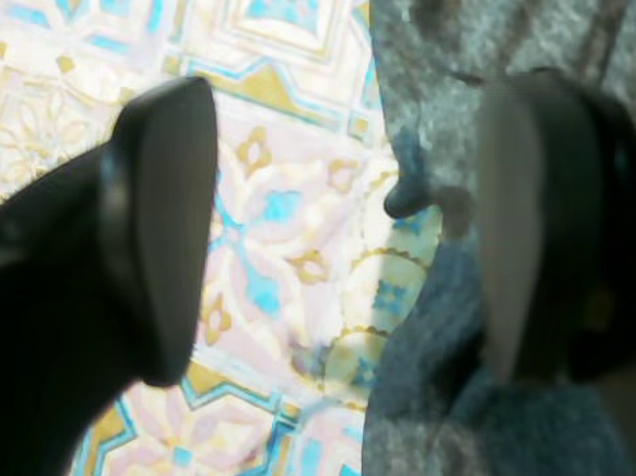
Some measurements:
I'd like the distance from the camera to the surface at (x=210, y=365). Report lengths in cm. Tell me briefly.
I'd estimate 28.5 cm.

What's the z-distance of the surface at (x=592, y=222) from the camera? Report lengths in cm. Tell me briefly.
Looks like 7.8 cm.

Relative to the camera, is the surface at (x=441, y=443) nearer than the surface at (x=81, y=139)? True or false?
true

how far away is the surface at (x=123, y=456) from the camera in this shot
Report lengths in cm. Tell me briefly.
I'd say 30.6 cm.

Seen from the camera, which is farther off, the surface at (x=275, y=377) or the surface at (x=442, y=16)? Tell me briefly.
The surface at (x=275, y=377) sits farther back.

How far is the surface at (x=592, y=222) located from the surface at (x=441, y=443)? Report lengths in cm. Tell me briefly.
That's roughly 18.1 cm.

